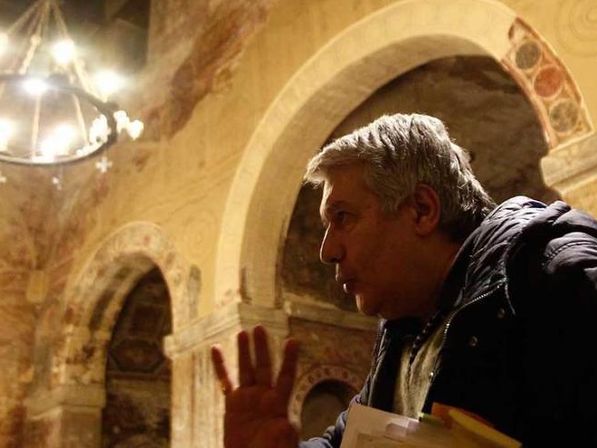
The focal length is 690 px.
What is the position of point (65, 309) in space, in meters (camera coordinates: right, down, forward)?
(-2.98, 1.10, 8.78)

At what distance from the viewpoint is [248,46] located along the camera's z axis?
676 cm

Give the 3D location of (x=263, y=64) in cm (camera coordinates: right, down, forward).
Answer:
(-33, -150, 647)

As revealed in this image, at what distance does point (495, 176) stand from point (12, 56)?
682cm

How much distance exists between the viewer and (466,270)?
4.58 feet

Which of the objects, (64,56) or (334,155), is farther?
(64,56)

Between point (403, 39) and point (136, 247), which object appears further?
point (136, 247)

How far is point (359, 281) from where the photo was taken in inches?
65.7

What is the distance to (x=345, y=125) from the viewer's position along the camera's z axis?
20.1 ft

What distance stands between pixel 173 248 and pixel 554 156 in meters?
4.22

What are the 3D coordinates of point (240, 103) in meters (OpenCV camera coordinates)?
(-0.57, -1.17, 6.65)

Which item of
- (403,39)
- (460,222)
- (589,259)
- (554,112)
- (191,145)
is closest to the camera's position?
(589,259)

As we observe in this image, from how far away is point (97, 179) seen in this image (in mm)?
8789

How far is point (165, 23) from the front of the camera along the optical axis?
8453mm

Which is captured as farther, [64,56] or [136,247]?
[136,247]

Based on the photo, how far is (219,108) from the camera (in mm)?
6937

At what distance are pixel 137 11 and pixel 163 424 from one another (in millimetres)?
5590

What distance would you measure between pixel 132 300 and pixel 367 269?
24.4ft

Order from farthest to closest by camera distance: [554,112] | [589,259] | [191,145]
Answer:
1. [191,145]
2. [554,112]
3. [589,259]

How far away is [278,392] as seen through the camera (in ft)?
4.45

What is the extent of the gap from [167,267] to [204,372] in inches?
50.7

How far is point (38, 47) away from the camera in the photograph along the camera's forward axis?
7.08m

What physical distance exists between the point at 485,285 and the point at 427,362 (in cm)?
30
